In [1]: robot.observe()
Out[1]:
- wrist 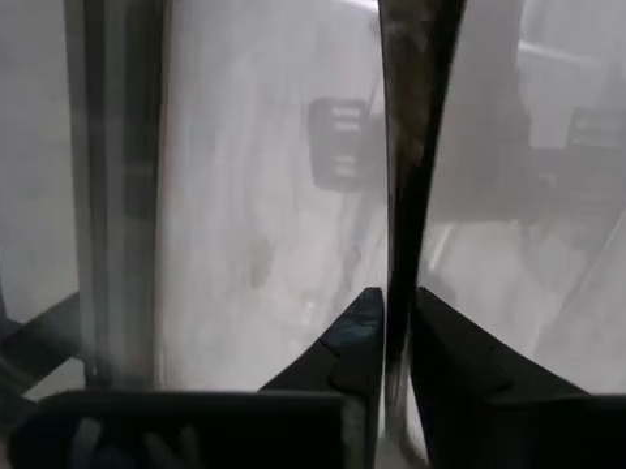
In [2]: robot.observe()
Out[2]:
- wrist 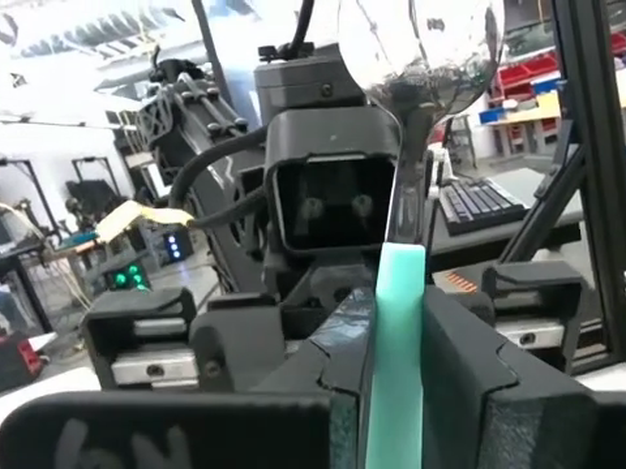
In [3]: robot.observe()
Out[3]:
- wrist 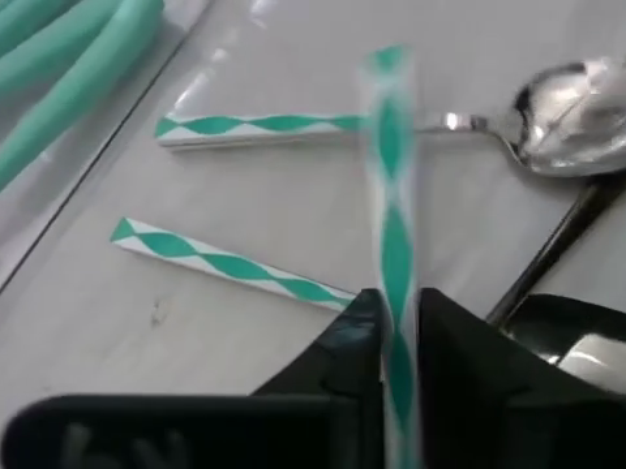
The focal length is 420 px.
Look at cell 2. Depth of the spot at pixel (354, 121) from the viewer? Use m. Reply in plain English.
Somewhere near 0.166 meters.
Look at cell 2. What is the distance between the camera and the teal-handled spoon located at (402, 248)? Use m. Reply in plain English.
The teal-handled spoon located at (402, 248) sits about 0.100 meters away.
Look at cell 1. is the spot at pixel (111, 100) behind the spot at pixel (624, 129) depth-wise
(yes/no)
yes
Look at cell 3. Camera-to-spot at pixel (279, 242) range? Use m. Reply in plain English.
About 0.138 meters.
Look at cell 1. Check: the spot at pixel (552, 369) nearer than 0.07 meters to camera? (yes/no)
no
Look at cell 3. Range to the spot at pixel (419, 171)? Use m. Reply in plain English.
Around 0.129 meters.
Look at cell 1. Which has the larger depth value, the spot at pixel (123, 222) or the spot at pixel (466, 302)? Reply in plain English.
That's the spot at pixel (123, 222).
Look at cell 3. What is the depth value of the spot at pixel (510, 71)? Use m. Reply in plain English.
0.130 meters or so.
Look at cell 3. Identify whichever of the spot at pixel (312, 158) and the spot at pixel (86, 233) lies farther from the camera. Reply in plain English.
Farther: the spot at pixel (86, 233)
